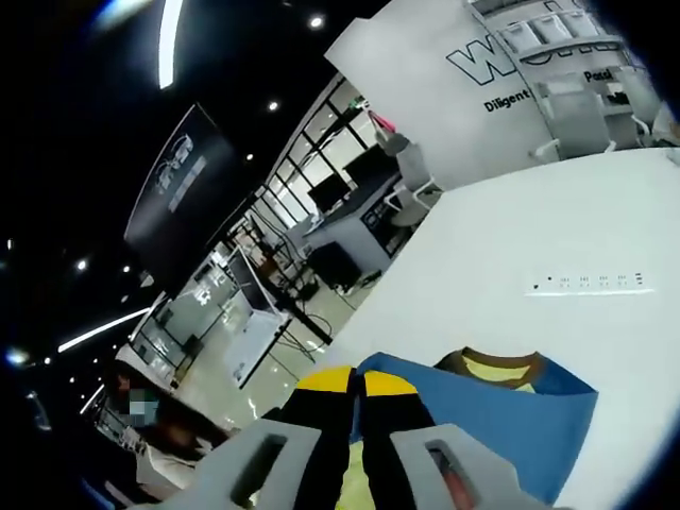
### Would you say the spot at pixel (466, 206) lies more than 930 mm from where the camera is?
No.

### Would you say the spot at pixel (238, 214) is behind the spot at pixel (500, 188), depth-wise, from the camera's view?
No.

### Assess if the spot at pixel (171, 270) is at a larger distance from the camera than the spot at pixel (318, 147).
No.

